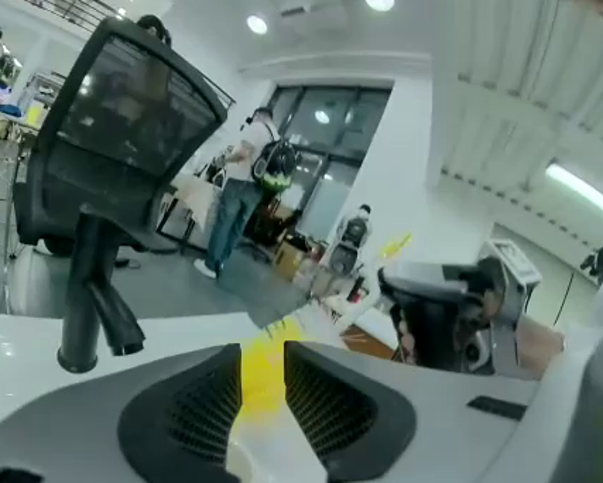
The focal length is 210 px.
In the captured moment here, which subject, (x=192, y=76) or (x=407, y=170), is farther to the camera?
(x=407, y=170)

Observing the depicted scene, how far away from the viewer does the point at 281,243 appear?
3.636 metres

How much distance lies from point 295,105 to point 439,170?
3999 millimetres

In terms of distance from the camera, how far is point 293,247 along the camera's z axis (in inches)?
137.43

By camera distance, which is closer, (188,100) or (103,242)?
(103,242)

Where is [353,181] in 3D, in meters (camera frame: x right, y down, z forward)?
(1.093, -1.229, 4.385)

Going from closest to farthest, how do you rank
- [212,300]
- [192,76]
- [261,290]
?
[192,76], [212,300], [261,290]

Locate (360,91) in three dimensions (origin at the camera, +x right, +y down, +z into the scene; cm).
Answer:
(152.0, -351.6, 451.6)

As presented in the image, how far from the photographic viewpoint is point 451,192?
3.305m

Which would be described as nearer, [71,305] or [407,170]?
[71,305]

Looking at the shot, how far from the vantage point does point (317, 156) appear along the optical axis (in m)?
4.839

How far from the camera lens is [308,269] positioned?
3273 millimetres

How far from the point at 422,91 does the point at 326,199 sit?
2.996 meters

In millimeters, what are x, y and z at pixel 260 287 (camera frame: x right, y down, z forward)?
(-445, 513, 2307)

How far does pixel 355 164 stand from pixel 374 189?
926 mm

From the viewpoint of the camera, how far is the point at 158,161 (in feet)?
1.931

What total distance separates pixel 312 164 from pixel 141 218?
15.162 ft

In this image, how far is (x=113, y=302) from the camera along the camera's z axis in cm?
12.1

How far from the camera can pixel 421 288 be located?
19.3 cm

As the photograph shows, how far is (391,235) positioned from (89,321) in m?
3.852

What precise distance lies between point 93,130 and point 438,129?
2884 millimetres

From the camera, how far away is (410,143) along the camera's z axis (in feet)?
11.988

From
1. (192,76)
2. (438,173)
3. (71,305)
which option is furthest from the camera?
(438,173)
